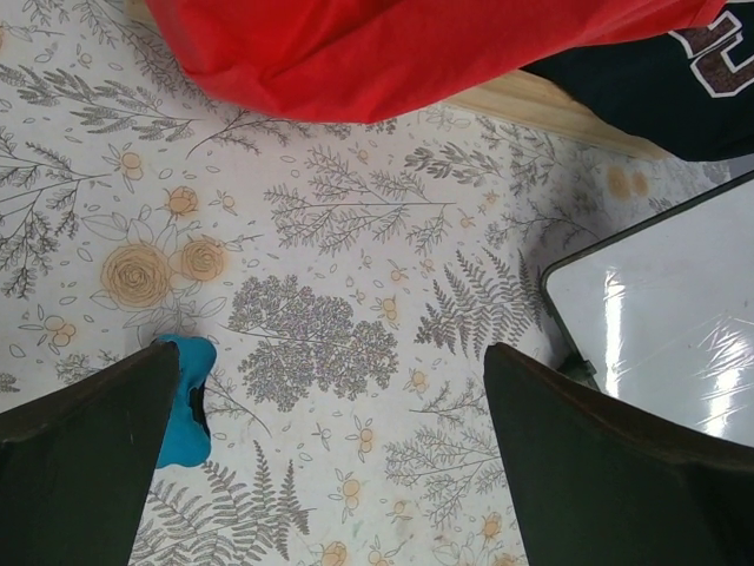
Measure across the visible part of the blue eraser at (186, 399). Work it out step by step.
Actual size ≈ 7.1 cm
Edges: (186, 337), (186, 466)
Apparent size = 466 - 337 = 129 px
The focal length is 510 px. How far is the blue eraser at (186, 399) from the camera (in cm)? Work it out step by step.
Depth = focal length · actual size / apparent size = 510 · 7.1 / 129 = 28.1 cm
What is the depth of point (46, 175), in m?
0.287
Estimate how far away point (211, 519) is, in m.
0.301
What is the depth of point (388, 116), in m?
0.293
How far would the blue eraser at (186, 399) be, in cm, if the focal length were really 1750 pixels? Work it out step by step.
Depth = focal length · actual size / apparent size = 1750 · 7.1 / 129 = 96.3 cm
